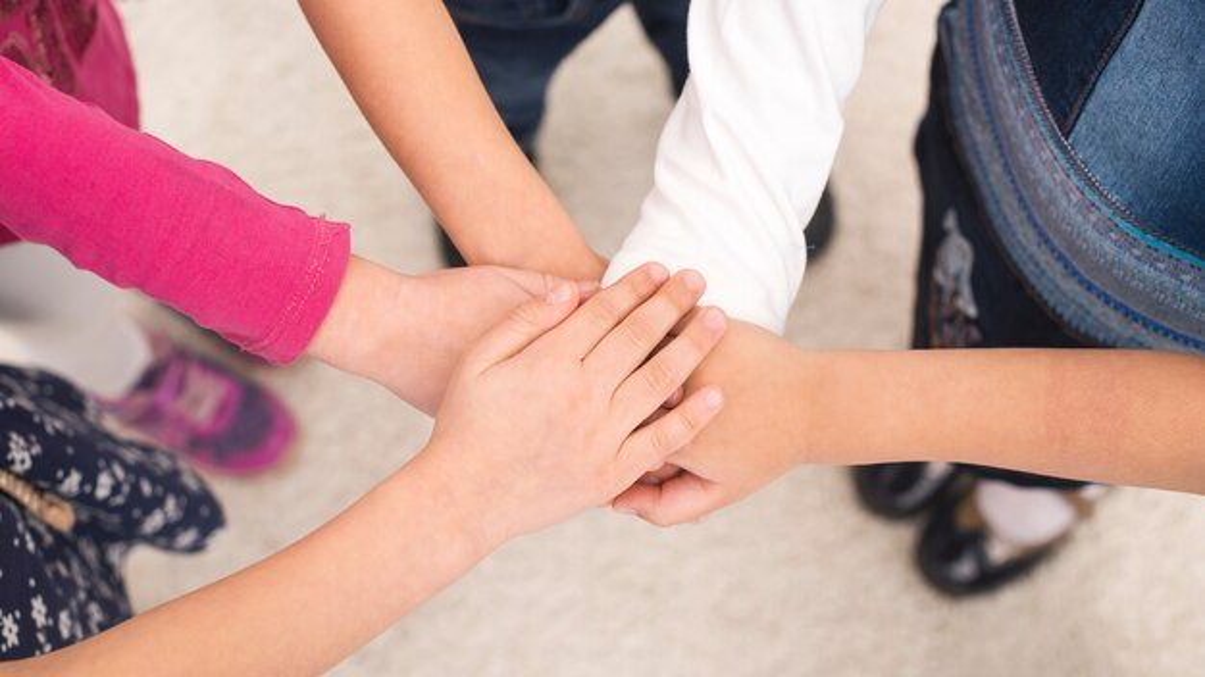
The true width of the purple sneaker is 0.08 m.
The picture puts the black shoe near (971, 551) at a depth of 1.35 m.
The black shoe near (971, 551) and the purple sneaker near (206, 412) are 0.66 m apart.
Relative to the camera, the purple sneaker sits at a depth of 1.37 m.
